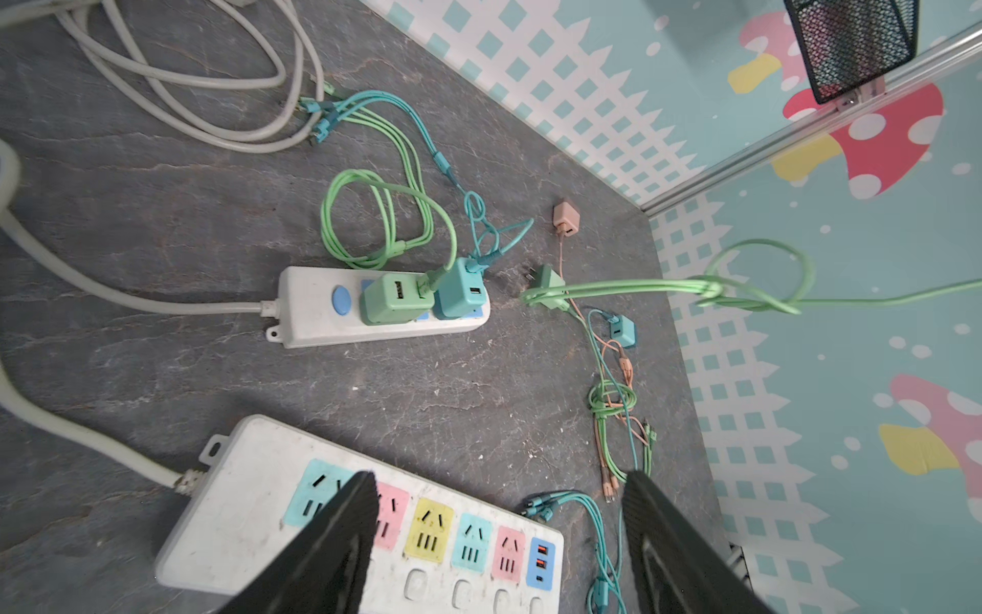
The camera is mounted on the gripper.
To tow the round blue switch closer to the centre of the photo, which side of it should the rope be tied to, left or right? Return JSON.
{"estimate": "right"}
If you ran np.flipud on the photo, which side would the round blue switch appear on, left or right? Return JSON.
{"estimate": "left"}
